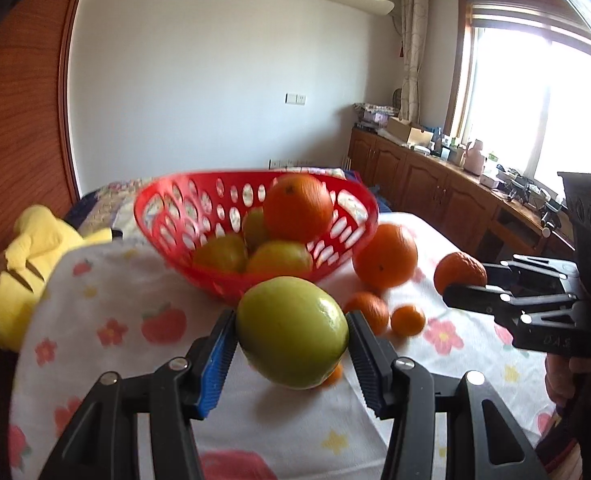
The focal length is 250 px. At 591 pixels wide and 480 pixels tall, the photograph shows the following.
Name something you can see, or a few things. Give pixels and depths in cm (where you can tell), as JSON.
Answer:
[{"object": "flowered bed cover", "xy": [375, 424]}, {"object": "green apple", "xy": [291, 333], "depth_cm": 9.2}]

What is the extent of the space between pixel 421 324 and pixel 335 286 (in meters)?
0.11

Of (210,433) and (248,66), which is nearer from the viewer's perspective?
(210,433)

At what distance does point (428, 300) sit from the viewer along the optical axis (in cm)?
28.1

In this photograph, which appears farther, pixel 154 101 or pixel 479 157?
pixel 154 101

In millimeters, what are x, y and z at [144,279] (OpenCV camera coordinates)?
(-180, 45, 256)

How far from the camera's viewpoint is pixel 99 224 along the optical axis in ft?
2.39

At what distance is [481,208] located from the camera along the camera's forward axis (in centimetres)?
107.8

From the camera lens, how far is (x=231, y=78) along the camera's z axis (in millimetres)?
1605

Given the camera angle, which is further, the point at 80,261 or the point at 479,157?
the point at 479,157

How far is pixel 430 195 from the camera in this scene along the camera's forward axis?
4.698ft

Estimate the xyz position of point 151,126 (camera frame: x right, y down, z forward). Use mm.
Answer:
(-1129, -909, 1588)

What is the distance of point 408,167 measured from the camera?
62.56 inches

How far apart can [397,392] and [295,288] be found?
60 mm

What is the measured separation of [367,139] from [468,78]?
1093 millimetres

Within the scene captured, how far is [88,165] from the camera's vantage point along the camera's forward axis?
1.51 metres

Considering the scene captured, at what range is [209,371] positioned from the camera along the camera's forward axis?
0.239ft

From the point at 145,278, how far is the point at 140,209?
0.10 meters
